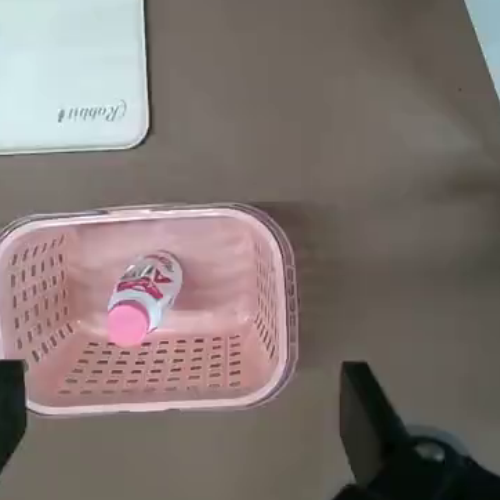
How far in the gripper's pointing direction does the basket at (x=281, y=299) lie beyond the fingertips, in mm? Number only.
335
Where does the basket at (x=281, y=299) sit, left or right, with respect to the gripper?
right
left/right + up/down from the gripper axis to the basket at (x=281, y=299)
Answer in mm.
64 to the right, then 88 down
